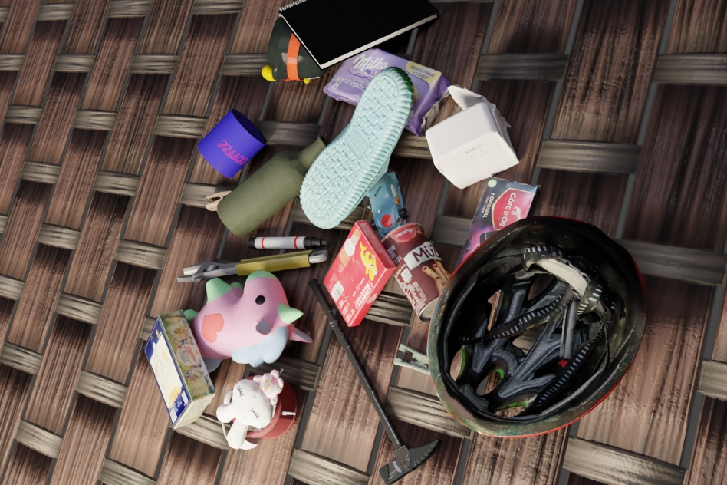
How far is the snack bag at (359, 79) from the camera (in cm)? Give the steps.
Edge pixels: (341, 64), (433, 104)
Physical size across the view ≈ 15.4 cm
Size in the image = sqrt((433 - 341)^2 + (104 - 64)^2) = 100 px
Focal length ≈ 700 px
Distance = focal length * physical size / size in the image = 700 * 15.4 / 100 = 107.8 cm
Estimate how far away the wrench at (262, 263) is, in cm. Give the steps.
Edge pixels: (179, 276), (328, 256)
Physical size across the view ≈ 23.9 cm
Size in the image = sqrt((328 - 179)^2 + (276 - 256)^2) = 150 px
Distance = focal length * physical size / size in the image = 700 * 23.9 / 150 = 111.5 cm
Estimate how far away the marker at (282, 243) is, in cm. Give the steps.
Edge pixels: (248, 242), (326, 242)
Physical size across the view ≈ 12.4 cm
Size in the image = 326 - 248 = 78 px
Distance = focal length * physical size / size in the image = 700 * 12.4 / 78 = 111.3 cm
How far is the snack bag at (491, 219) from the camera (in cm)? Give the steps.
Edge pixels: (493, 177), (458, 268)
Physical size across the view ≈ 13.3 cm
Size in the image = sqrt((493 - 458)^2 + (268 - 177)^2) = 97 px
Distance = focal length * physical size / size in the image = 700 * 13.3 / 97 = 96.0 cm
